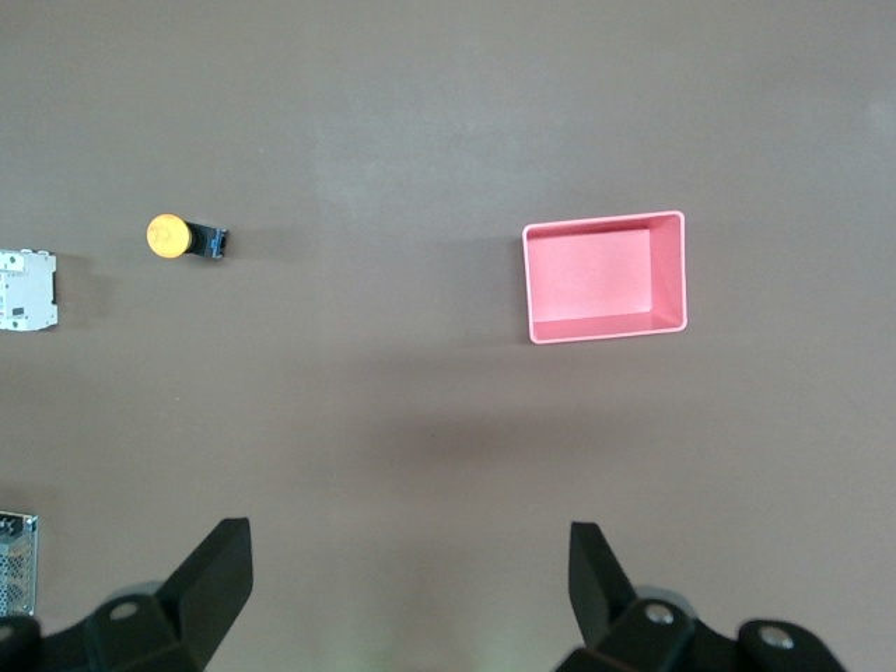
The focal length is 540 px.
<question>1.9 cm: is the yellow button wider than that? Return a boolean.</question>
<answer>True</answer>
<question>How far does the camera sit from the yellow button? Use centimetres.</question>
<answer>48.4 cm</answer>
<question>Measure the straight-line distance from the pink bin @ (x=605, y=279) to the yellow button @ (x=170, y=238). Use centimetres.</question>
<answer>41.7 cm</answer>
